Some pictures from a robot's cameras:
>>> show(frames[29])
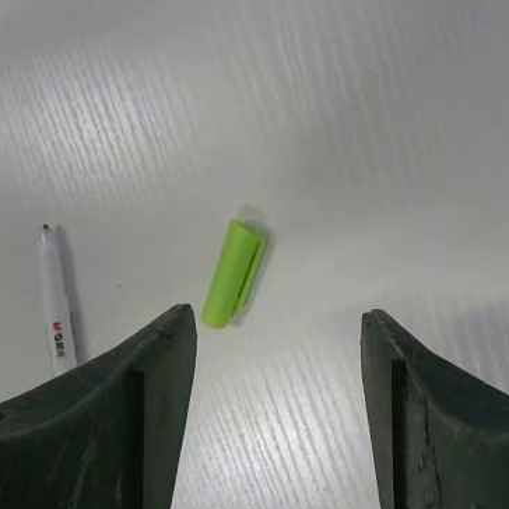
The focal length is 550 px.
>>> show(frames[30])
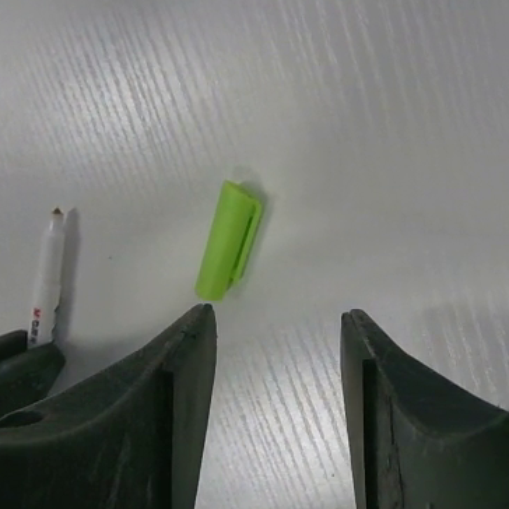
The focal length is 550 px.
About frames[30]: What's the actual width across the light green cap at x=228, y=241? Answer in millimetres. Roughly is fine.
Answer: 15 mm
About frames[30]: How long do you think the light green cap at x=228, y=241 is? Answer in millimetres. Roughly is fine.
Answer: 42 mm
